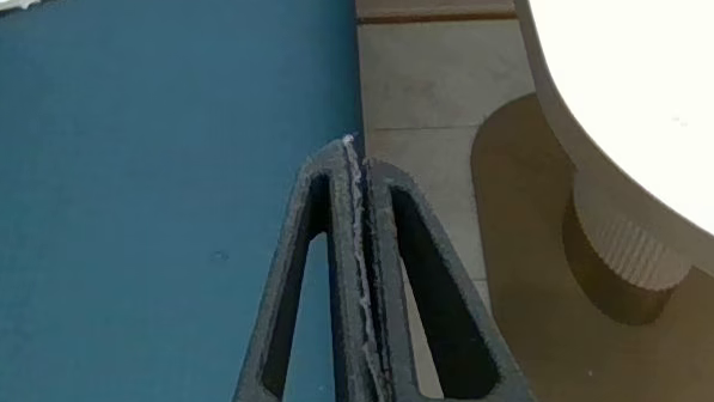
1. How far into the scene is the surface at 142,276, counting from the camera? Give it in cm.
66.2 centimeters
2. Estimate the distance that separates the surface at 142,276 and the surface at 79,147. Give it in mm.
189 millimeters
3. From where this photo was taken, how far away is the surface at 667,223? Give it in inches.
12.9 inches
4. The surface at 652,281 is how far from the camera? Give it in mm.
1107 millimeters
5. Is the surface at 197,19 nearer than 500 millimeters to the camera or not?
no
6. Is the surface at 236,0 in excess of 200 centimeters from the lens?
no
